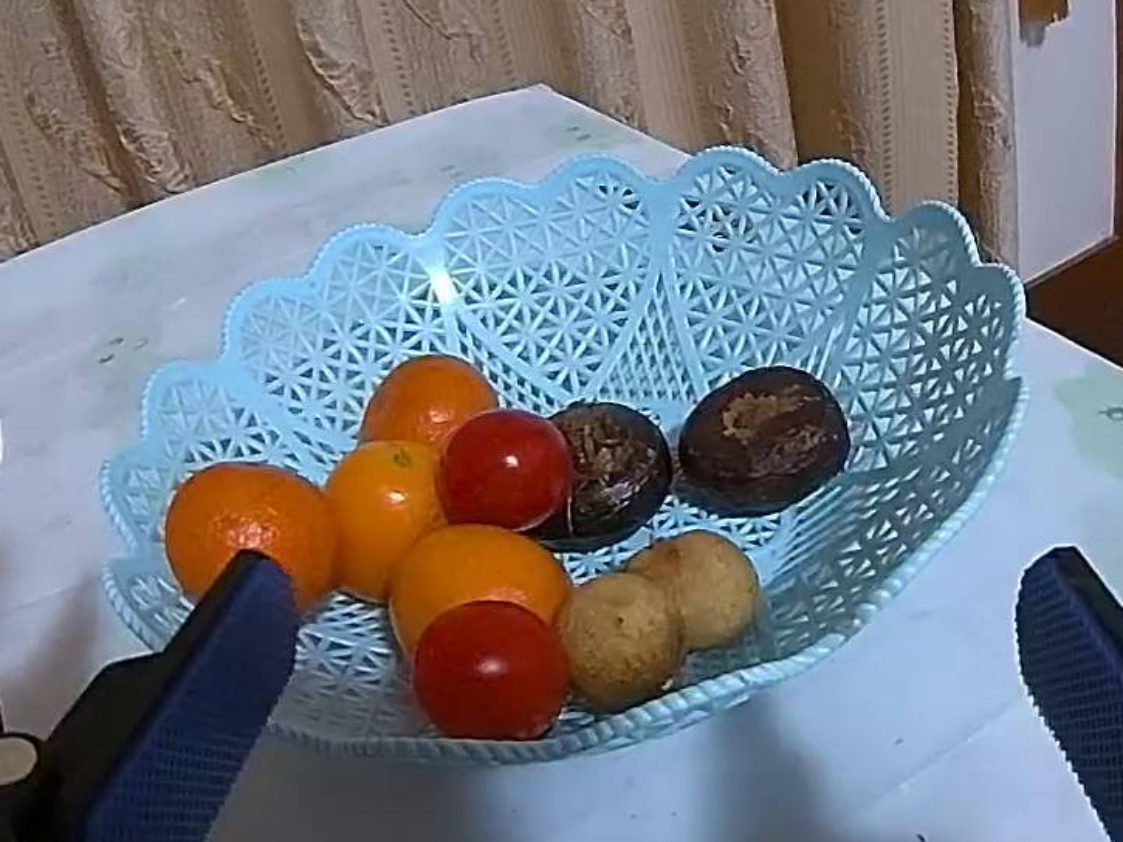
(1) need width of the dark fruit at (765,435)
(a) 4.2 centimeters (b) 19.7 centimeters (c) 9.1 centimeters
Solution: a
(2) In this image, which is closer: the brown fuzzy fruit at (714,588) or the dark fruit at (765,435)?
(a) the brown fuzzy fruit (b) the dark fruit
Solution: a
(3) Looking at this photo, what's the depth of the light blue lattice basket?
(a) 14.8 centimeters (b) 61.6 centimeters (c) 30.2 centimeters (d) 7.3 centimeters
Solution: c
